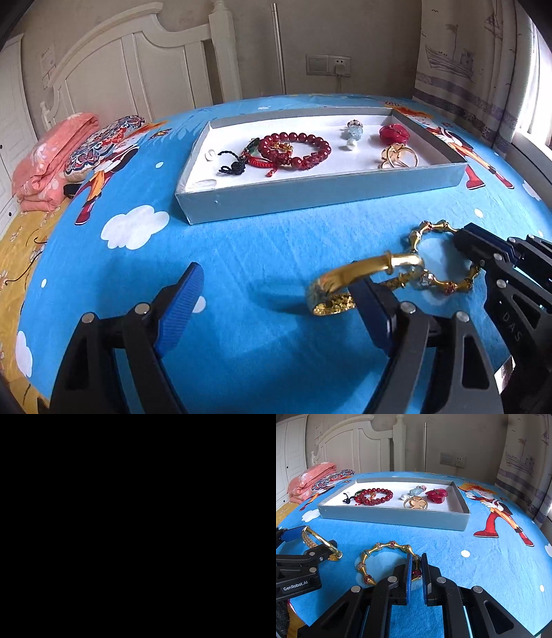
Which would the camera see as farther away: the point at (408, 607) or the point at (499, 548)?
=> The point at (499, 548), it's more distant.
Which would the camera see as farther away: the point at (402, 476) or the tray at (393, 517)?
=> The point at (402, 476), it's more distant.
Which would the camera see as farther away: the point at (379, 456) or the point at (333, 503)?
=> The point at (379, 456), it's more distant.
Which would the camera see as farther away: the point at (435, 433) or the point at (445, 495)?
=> The point at (435, 433), it's more distant.
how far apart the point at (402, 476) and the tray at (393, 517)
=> They're about 0.321 m apart.
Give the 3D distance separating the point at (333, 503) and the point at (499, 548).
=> Looks like 0.348 m.
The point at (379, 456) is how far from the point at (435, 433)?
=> Approximately 0.466 m.
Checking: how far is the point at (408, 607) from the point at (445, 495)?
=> About 0.214 m, straight-line.
